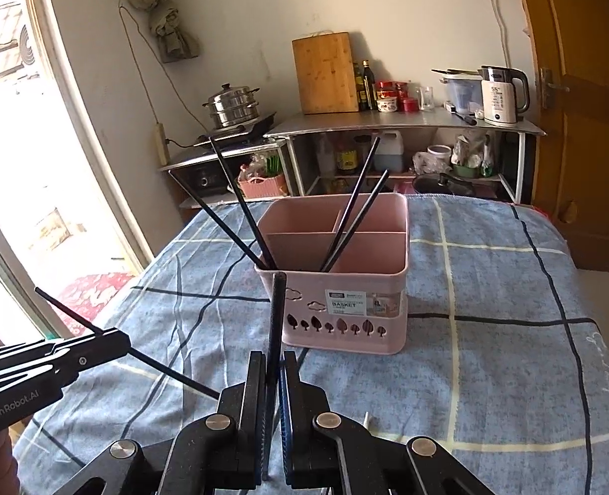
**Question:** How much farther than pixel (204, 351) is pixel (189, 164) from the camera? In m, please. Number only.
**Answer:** 1.08

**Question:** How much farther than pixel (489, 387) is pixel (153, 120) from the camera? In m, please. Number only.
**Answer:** 1.17

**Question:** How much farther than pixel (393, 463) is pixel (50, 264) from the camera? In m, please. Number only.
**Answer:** 2.60

